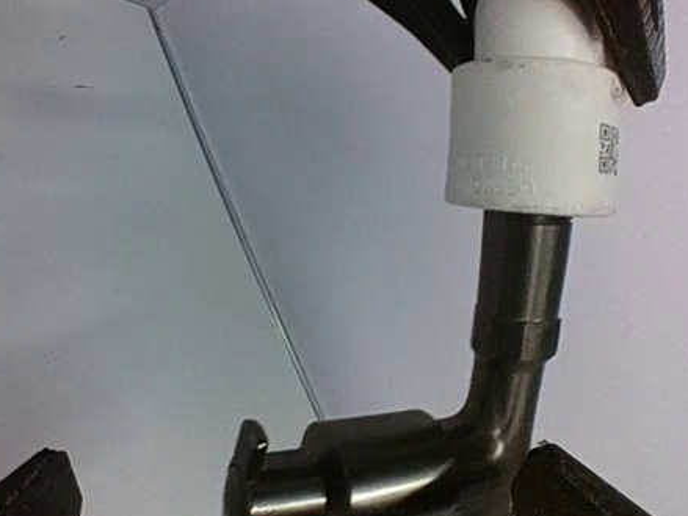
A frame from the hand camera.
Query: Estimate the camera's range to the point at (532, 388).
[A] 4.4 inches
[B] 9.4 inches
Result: [A]
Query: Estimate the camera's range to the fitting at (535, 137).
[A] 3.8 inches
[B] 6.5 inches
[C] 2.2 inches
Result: [A]
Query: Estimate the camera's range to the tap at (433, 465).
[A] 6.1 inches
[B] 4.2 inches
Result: [B]
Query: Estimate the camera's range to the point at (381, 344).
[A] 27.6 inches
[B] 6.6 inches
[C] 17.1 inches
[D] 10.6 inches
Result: [A]
